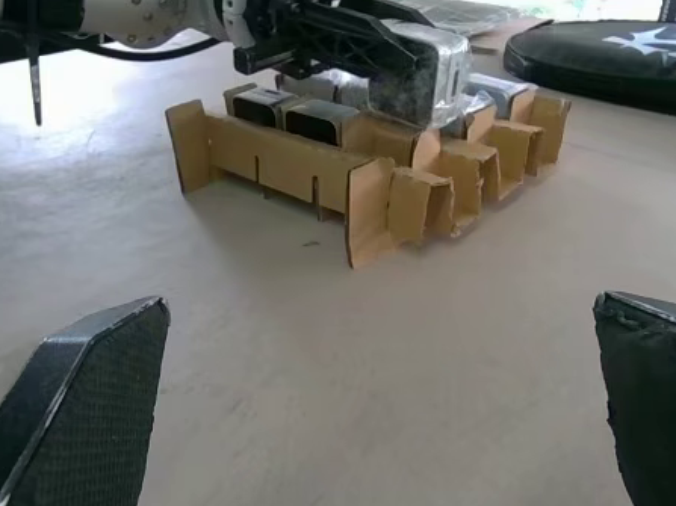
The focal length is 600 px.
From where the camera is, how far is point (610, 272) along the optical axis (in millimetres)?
260

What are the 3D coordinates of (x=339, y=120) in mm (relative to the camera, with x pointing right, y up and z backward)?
(1, 66, -300)

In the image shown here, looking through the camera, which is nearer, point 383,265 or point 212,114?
point 383,265

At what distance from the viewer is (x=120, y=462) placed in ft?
0.255

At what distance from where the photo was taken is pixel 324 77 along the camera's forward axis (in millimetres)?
348

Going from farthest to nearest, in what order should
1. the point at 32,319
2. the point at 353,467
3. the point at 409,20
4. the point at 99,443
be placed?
the point at 409,20 > the point at 32,319 > the point at 353,467 > the point at 99,443

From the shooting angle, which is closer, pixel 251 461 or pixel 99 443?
pixel 99 443

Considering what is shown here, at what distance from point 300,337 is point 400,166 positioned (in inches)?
4.33

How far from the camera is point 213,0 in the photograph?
12.74 inches

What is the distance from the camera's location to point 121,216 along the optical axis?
1.062 ft

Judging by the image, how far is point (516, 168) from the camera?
0.317 metres

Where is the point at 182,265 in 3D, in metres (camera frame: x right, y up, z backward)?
(-0.073, -0.006, -0.278)

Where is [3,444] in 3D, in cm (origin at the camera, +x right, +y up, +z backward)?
(-3.4, -2.0, -5.9)

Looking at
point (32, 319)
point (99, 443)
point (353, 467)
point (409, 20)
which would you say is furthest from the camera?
point (409, 20)

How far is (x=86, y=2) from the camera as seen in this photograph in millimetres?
313

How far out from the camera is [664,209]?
0.308 meters

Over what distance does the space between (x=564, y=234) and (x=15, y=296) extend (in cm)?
25.6

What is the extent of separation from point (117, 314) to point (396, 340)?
5.98 inches

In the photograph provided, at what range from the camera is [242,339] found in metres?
0.230

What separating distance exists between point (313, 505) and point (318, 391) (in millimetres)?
45

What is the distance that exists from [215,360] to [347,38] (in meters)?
0.163

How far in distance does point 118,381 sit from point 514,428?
0.463 ft

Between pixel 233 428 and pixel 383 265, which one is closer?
pixel 233 428
